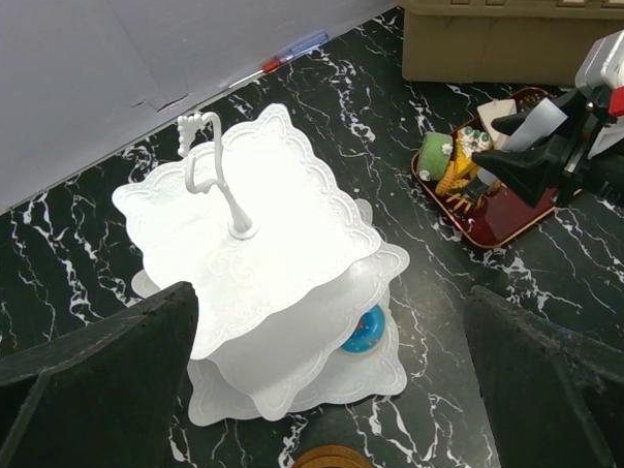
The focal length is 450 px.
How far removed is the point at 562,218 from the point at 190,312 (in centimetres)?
56.1

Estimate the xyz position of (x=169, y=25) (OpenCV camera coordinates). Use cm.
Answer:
(-19.0, -28.0, 60.9)

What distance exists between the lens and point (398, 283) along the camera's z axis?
557 mm

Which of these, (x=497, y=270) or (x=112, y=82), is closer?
(x=497, y=270)

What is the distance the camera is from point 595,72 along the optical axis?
0.934 ft

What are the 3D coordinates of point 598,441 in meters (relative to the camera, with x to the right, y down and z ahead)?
(0.048, 0.034, 0.071)

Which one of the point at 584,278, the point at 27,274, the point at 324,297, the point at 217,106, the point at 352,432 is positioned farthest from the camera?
the point at 217,106

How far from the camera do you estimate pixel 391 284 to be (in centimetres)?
55.8

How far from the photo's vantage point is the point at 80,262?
61.6 centimetres

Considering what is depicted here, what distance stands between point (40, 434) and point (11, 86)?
621 mm

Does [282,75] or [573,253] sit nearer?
[573,253]

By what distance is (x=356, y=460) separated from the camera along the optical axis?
0.47 meters

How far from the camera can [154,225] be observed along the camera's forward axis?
1.051 ft

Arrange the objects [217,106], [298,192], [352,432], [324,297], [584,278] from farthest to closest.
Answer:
[217,106]
[584,278]
[352,432]
[324,297]
[298,192]

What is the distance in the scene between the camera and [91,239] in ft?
2.06

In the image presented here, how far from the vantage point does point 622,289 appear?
522mm

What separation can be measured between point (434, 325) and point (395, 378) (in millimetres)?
83

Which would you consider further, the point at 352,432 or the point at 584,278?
the point at 584,278

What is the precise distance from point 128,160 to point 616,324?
69.0 cm

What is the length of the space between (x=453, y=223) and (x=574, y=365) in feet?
1.71

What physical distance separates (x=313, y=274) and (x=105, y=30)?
469 millimetres

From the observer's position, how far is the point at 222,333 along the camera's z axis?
288 mm

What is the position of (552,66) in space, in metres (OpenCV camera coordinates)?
(0.335, -0.233, 0.602)
